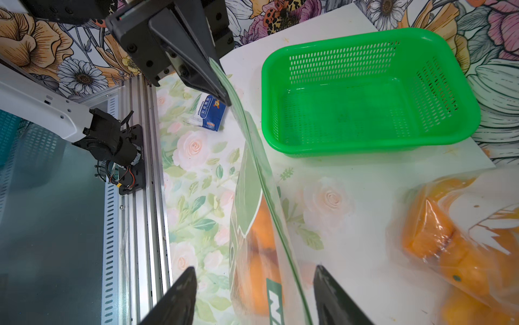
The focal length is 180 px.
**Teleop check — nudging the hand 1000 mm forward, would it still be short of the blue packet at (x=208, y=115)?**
No

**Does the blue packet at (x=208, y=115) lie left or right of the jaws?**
Left

